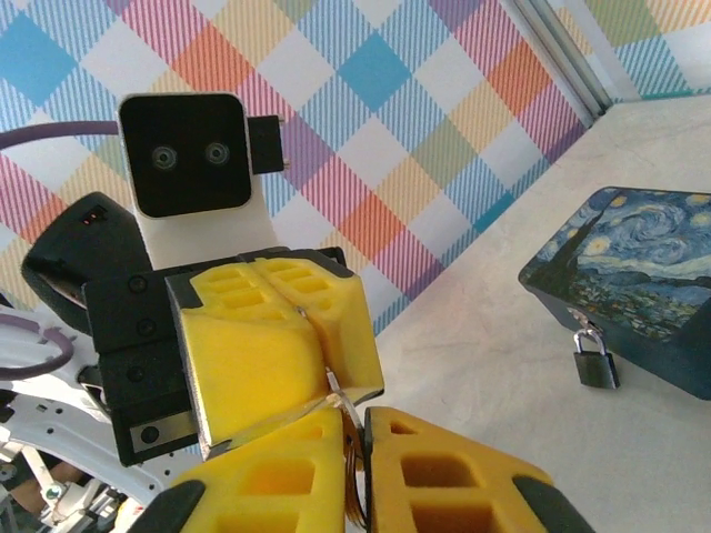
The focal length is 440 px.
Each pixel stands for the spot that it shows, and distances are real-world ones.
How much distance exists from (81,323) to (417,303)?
52.9cm

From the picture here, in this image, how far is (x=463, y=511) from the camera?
2.31 inches

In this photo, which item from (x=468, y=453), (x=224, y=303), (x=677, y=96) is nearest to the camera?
(x=468, y=453)

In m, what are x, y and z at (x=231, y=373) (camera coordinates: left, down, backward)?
(0.027, 0.024, -0.098)

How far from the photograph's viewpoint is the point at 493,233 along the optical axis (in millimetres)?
680

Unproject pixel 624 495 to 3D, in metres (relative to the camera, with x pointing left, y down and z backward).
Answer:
(-0.192, 0.159, -0.302)

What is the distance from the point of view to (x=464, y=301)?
61.0 cm

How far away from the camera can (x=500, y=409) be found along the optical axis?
0.433 meters

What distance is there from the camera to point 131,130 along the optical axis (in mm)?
141

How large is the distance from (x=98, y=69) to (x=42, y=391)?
503 millimetres

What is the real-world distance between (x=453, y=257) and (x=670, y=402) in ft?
1.614

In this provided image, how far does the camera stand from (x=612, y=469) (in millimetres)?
319

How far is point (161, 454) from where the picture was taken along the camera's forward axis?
0.515 feet

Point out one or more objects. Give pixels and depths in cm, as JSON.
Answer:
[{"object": "rectangular painted tin", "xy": [639, 278], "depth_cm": 32.4}, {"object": "padlock", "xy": [596, 361], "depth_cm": 35.9}, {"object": "key", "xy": [350, 409], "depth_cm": 8.8}]

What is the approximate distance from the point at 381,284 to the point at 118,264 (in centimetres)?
59.8

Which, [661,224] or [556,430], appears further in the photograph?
[556,430]

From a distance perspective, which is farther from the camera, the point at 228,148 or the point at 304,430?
the point at 228,148

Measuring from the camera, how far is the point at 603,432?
13.49 inches
